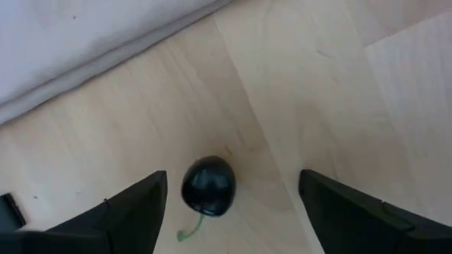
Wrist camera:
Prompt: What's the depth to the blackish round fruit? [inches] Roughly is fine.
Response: ~4 in

